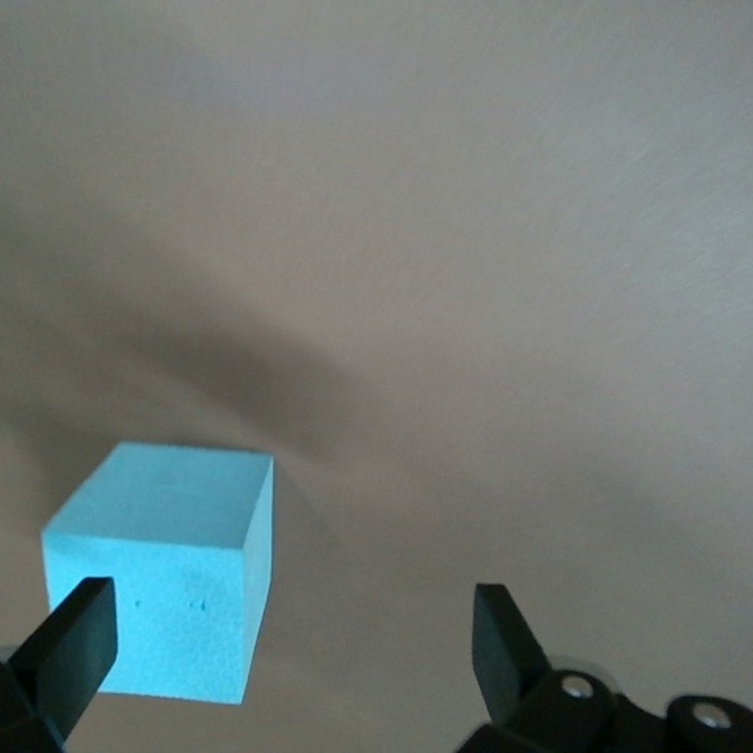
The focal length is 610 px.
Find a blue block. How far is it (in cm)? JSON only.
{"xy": [174, 521], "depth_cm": 17.5}
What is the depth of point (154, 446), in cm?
22.3
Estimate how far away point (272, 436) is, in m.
0.221
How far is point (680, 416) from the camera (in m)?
0.212
